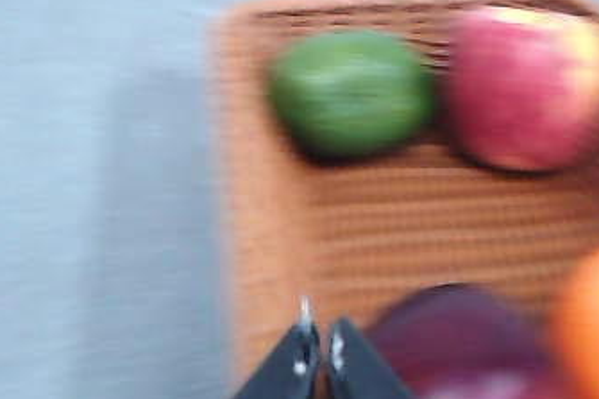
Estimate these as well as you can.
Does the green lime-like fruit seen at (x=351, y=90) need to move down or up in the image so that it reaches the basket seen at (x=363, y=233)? down
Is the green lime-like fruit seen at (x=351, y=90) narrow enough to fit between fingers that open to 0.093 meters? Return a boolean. true
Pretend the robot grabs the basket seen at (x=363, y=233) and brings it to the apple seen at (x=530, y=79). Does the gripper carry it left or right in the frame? right
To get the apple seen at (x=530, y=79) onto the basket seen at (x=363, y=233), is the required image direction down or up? down
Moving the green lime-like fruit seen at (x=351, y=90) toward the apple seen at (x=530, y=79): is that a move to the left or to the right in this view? right
